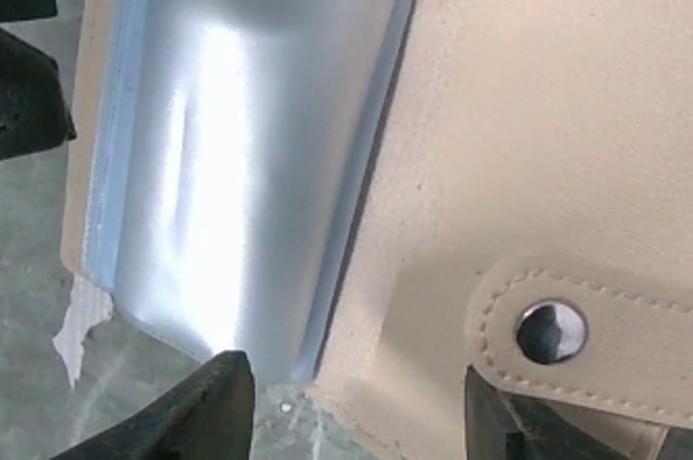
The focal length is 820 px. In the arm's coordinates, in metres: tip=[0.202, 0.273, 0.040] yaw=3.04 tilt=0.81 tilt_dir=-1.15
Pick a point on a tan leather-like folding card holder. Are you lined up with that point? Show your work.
Tan leather-like folding card holder: at (592, 123)
Going straight down, the gripper lands at: (416, 340)
Error right in the picture: about 0.034 m
Error up in the picture: about 0.045 m
Picture right, in the arm's axes = (cos(yaw), sin(yaw)) = (cos(3.04), sin(3.04)) = (-0.995, 0.101)
Picture up, in the arm's axes = (-sin(yaw), cos(yaw)) = (-0.101, -0.995)
Move = error right * picture right + error up * picture up = 0.034 * (-0.995, 0.101) + 0.045 * (-0.101, -0.995) = (-0.038, -0.041) m
New position = tip + move = (0.202, 0.273) + (-0.038, -0.041) = (0.164, 0.232) m
Length of the move = sqrt((-0.038)^2 + (-0.041)^2) = 0.056 m
Lined up (within 0.02 m)? 0.056 >= 0.02, so no
